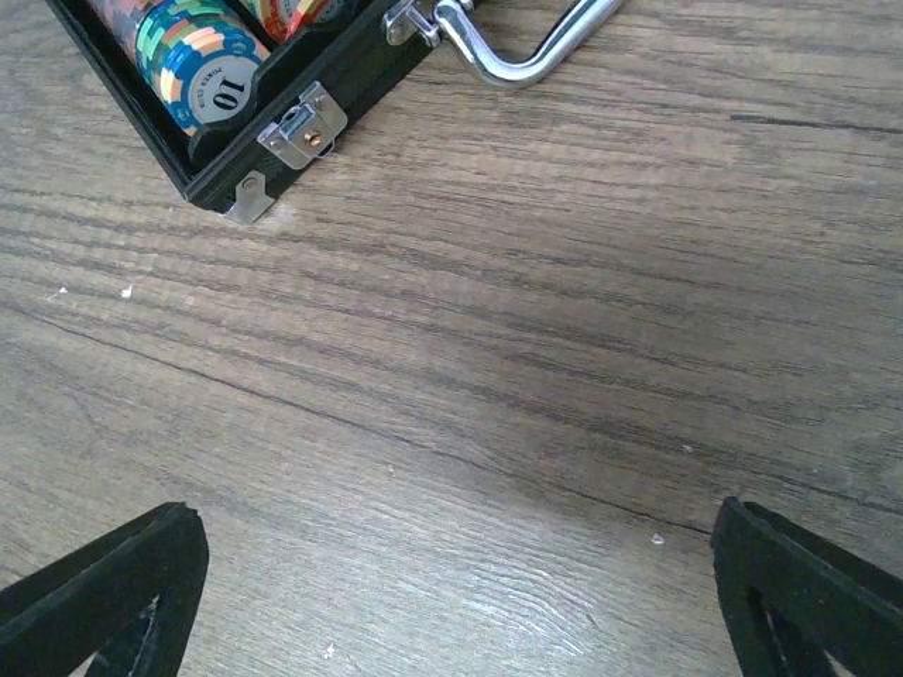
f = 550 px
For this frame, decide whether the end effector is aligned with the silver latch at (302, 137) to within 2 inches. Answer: nope
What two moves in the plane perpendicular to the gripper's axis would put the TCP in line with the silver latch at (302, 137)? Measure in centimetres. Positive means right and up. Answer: (-5.1, 5.5)
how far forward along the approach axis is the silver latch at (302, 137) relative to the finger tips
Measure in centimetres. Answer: 11.8
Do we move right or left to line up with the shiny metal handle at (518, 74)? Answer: right
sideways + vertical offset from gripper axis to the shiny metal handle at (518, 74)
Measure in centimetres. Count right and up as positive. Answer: (1.9, 7.4)
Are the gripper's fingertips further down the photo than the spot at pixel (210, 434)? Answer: yep
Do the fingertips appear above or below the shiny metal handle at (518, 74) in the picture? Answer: below
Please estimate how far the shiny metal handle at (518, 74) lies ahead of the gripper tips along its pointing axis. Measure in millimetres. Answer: 125
